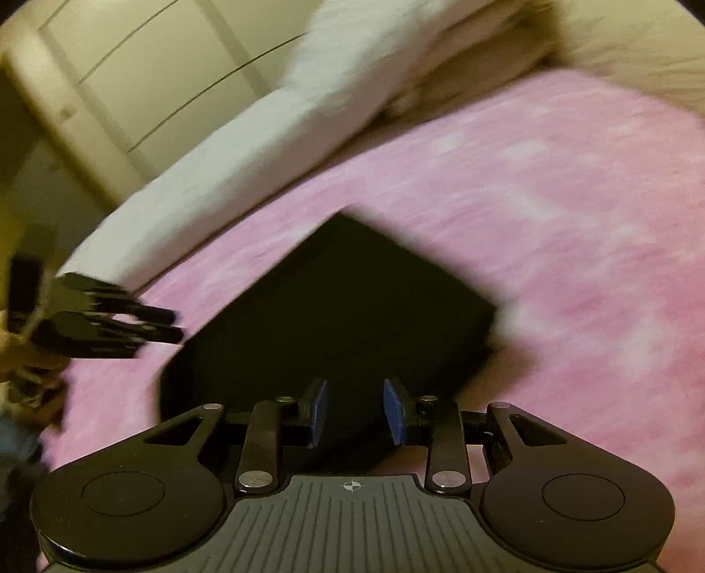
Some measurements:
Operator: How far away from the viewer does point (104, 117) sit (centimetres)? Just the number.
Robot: 129.0
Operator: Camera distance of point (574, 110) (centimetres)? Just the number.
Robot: 37.0
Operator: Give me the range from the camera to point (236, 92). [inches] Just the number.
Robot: 58.0
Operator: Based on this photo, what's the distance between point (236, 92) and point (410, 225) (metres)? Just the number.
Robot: 1.697
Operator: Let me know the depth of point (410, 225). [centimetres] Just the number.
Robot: 37.3
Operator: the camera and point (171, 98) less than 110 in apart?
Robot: yes
